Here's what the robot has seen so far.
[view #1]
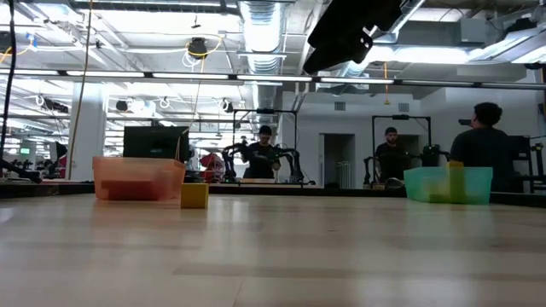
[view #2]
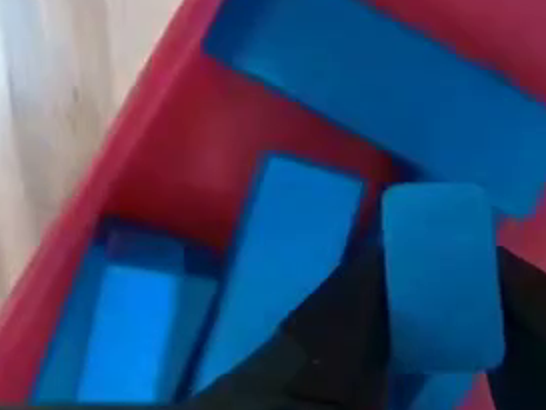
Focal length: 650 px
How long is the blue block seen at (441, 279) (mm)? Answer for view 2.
24 mm
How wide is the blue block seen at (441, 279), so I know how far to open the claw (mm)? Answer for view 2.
15 mm
